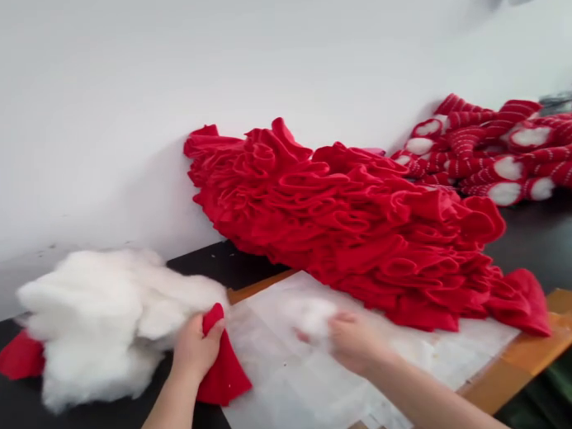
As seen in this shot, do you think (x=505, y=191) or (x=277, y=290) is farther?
(x=505, y=191)

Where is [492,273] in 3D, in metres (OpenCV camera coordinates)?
(0.275, 0.110, 0.415)

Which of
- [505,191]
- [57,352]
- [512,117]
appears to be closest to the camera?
[57,352]

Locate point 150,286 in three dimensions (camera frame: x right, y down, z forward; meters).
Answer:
(-0.207, 0.146, 0.359)

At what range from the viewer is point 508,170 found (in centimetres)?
76.7

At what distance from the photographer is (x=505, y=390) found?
0.319 metres

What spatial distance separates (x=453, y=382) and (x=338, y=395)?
0.428 ft

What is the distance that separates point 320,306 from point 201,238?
0.417m

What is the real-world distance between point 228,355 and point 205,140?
51.2cm

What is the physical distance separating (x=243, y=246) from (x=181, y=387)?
391 mm

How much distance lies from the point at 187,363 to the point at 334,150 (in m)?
0.454

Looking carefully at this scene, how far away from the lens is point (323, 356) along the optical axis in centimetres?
35.4

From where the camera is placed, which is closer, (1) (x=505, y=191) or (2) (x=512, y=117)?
(1) (x=505, y=191)

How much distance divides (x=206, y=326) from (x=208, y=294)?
68 millimetres

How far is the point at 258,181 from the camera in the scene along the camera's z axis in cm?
40.5

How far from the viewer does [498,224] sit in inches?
17.03

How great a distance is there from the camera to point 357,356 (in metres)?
0.287

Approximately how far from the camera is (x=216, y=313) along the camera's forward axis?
37.7cm

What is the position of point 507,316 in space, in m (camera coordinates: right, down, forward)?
(0.284, 0.181, 0.399)

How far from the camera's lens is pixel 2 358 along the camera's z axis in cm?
30.9

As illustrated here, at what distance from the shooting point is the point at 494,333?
1.273 ft

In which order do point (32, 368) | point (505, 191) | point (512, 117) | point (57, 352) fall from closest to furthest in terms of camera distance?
point (57, 352), point (32, 368), point (505, 191), point (512, 117)

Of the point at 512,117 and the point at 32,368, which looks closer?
the point at 32,368
